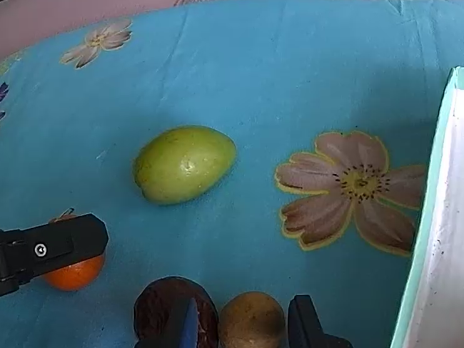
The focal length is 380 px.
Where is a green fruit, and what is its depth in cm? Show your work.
Position in the image: (186, 160)
Endpoints: (142, 190), (224, 135)
Apparent size = √((224 − 142)² + (190 − 135)²) = 99 px
Real size ≈ 4.9 cm
Distance = focal length × real size / apparent size = 380 × 4.9 / 99 = 18.8 cm
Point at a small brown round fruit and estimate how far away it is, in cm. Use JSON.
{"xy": [252, 321], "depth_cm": 12.7}
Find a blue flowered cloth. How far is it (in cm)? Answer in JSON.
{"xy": [325, 92], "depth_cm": 21.6}
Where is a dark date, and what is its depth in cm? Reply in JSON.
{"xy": [151, 310], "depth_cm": 13.0}
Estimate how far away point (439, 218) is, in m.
0.146
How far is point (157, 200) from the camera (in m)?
0.187
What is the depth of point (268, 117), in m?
0.216
